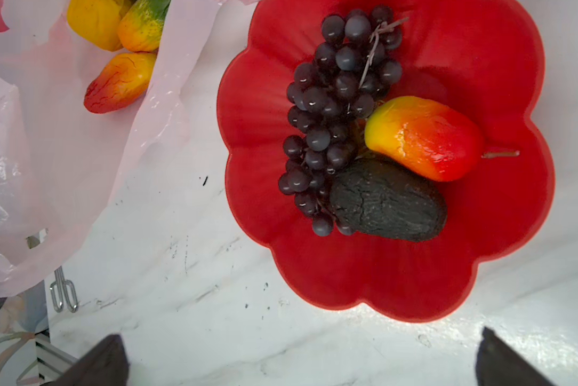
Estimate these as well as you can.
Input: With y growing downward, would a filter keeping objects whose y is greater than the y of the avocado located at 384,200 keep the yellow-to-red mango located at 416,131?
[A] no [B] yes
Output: A
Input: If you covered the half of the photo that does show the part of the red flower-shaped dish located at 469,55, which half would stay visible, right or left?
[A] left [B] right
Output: A
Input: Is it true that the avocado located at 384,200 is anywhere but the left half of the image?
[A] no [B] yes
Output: B
